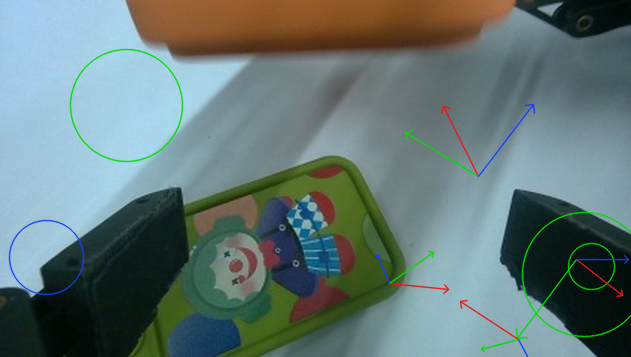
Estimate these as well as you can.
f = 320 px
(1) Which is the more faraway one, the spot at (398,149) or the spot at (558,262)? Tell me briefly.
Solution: That's the spot at (398,149).
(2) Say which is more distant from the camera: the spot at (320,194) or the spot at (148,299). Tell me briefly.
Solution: The spot at (320,194) is further.
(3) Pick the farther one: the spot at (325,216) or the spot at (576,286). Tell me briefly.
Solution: The spot at (325,216) is more distant.
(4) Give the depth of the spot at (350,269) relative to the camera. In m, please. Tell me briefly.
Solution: Approximately 0.147 metres.
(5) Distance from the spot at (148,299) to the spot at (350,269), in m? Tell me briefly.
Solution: Somewhere around 0.095 metres.
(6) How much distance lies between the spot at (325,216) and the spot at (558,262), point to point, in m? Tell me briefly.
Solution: About 0.099 metres, straight-line.
